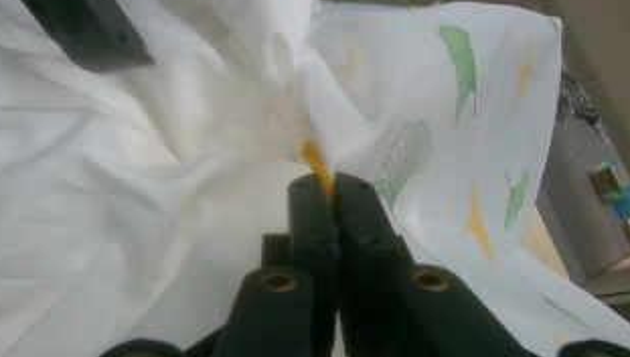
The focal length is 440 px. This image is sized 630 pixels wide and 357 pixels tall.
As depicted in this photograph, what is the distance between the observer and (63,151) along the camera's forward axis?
0.627ft

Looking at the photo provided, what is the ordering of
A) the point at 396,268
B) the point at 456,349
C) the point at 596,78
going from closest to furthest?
the point at 456,349 → the point at 396,268 → the point at 596,78

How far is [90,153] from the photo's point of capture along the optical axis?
194mm

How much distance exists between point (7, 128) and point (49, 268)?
64mm

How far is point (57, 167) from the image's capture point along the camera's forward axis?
0.190 metres

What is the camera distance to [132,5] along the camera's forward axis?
190 millimetres

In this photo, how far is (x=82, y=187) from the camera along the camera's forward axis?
19.3 centimetres

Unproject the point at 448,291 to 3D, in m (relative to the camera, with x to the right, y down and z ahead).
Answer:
(0.020, 0.017, 0.069)

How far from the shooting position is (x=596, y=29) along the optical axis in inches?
52.02

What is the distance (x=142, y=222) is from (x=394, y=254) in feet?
0.498

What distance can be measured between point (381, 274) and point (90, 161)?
0.164 metres

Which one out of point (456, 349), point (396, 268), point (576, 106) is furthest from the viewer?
point (576, 106)

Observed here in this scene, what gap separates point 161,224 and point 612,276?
1784 millimetres

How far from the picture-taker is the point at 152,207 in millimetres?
199

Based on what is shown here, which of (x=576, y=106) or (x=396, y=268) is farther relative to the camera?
(x=576, y=106)

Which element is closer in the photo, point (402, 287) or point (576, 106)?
point (402, 287)

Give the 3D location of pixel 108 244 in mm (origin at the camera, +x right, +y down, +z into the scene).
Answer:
(-94, 30, 195)

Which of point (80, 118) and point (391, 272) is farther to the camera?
point (80, 118)

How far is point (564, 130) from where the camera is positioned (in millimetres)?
1835

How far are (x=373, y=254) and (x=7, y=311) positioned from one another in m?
0.169

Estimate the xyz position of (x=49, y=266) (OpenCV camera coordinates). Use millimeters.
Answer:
(-115, 38, 182)

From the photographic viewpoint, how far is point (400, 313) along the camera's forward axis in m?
0.067

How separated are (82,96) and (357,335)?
0.574ft
